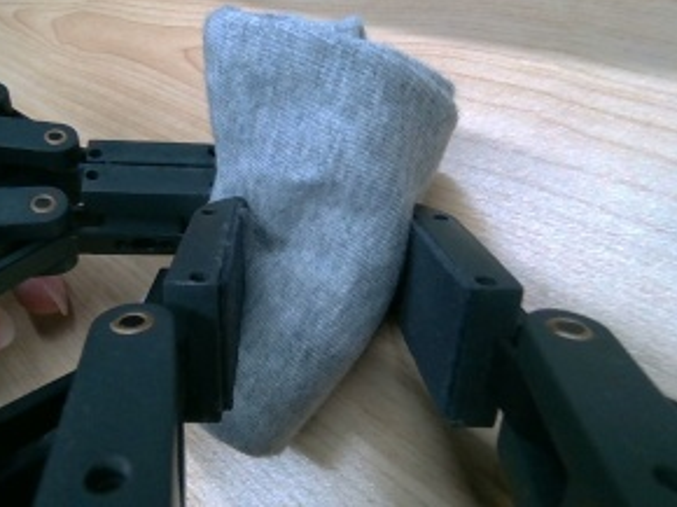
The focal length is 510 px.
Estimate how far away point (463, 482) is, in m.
0.09
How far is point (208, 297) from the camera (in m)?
0.07
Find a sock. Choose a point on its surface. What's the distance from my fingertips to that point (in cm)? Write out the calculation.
Where the fingertips would meet: at (316, 265), depth ~ 11.2 cm
Sock: at (320, 122), depth ~ 8.4 cm
Ahead = object depth - fingertip depth = 8.4 - 11.2 = -2.8 cm
Right of the fingertips ~ -0.1 cm
Down from the fingertips ~ -2.6 cm
Total distance = sqrt(ahead**2 + right**2 + down**2) = sqrt((-2.8)**2 + (-0.1)**2 + (-2.6)**2) = 3.8 cm
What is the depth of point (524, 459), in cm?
6.3
